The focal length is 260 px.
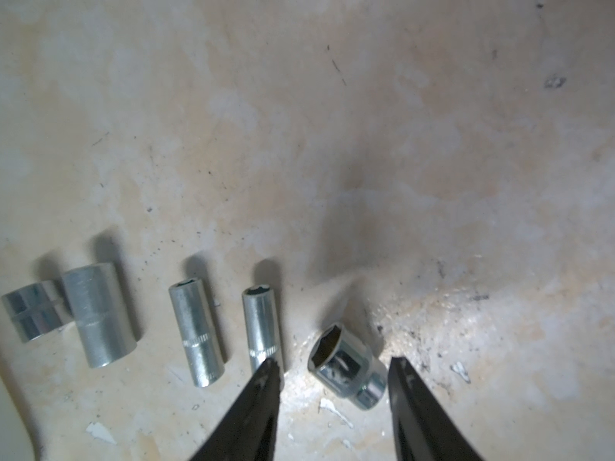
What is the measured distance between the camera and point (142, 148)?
13.7cm

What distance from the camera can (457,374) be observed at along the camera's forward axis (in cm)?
11.9

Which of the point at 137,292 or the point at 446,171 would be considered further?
the point at 137,292

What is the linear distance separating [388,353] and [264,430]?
2.56 inches

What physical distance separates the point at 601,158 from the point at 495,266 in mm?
57

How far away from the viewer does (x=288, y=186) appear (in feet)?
0.405

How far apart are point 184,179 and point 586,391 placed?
20.9 centimetres

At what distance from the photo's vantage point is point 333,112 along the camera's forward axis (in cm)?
11.5

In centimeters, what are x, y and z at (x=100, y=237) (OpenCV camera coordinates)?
(-11.2, 0.4, 14.9)

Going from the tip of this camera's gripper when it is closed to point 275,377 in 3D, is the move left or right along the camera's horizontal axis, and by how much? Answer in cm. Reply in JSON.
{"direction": "left", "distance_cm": 1.9}

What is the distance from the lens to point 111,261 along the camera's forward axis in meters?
0.149

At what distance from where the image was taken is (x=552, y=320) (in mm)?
107

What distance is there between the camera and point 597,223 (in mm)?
98

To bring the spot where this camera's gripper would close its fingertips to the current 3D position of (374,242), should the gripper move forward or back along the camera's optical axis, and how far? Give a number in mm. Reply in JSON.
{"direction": "forward", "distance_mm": 23}

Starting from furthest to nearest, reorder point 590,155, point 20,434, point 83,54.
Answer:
point 20,434 → point 83,54 → point 590,155

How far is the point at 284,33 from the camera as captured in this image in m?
0.115

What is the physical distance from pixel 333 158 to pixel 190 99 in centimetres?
7.5

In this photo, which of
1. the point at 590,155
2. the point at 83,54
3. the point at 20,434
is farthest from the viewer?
the point at 20,434

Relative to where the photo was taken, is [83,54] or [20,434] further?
[20,434]

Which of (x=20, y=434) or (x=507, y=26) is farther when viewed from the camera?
(x=20, y=434)

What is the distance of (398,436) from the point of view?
2.92 inches

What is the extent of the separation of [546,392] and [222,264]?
0.162m

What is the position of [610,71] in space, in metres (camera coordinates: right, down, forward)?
(0.118, -0.058, 0.091)

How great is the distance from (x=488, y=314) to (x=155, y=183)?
172 mm

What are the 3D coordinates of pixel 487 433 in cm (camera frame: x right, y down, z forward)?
(8.6, 9.1, 11.9)

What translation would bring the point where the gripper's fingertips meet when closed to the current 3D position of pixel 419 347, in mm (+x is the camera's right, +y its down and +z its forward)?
(46, 3, 25)

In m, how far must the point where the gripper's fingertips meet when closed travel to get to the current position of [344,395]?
0.022
